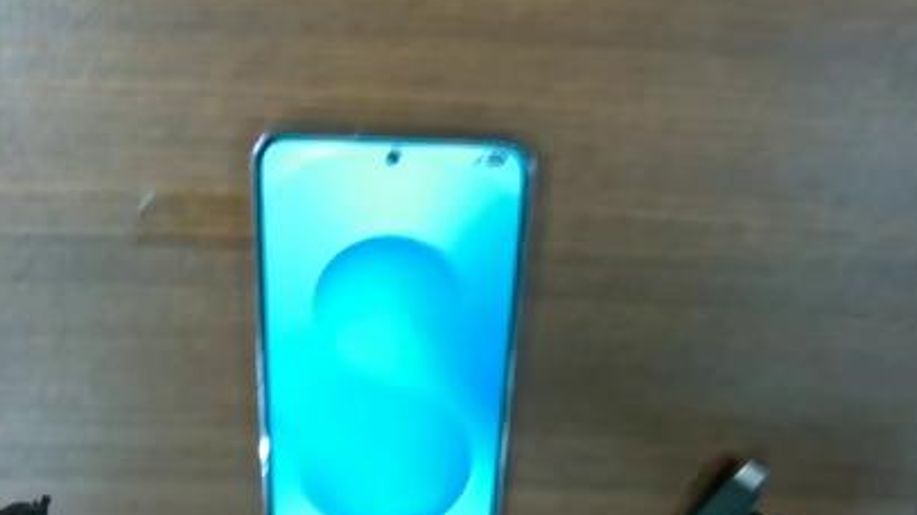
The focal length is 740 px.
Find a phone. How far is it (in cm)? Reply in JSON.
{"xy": [391, 215], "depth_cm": 19.0}
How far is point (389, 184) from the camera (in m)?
0.187
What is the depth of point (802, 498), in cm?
23.8
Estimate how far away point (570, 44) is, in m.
0.185
